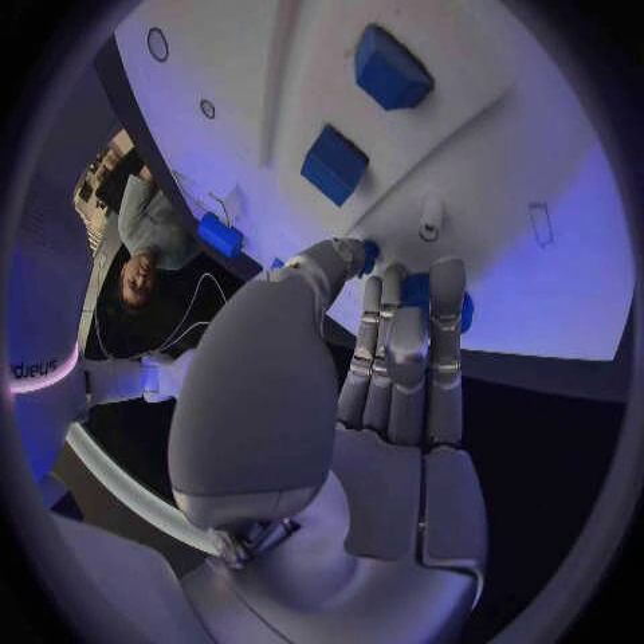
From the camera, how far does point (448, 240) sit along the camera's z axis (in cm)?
8.0

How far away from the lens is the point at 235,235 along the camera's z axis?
21.5 centimetres

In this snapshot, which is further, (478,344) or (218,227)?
(218,227)

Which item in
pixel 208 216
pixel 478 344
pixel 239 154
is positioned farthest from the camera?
pixel 208 216

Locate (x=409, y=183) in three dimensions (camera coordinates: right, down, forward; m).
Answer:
(0.040, -0.052, 0.069)

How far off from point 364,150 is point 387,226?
46 mm

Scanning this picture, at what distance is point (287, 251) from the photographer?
0.194 meters

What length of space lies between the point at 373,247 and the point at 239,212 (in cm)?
15.0

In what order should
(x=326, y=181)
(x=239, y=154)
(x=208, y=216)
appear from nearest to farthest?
(x=326, y=181) → (x=239, y=154) → (x=208, y=216)

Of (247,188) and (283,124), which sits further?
(247,188)

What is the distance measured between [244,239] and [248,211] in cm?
8.3

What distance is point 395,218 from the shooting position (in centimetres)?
9.1

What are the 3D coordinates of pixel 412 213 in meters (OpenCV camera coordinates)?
(0.047, -0.046, 0.082)

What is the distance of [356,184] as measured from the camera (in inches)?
2.49

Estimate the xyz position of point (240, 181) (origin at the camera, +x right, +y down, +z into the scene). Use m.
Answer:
(-0.070, -0.094, 0.126)

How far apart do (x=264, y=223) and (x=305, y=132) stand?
0.114 metres

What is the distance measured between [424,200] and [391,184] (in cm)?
1.9

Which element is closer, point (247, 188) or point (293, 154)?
point (293, 154)

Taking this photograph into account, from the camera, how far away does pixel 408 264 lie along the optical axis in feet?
0.383

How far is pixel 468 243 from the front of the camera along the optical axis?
0.073 meters

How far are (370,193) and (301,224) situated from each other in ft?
0.245

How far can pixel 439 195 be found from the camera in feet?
0.211

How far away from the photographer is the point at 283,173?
0.099m
